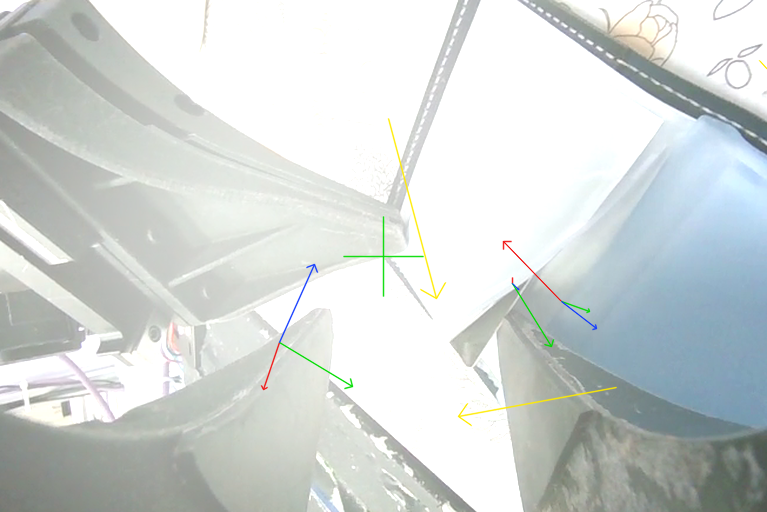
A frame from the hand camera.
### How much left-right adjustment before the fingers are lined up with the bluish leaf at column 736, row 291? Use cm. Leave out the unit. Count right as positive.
6.7

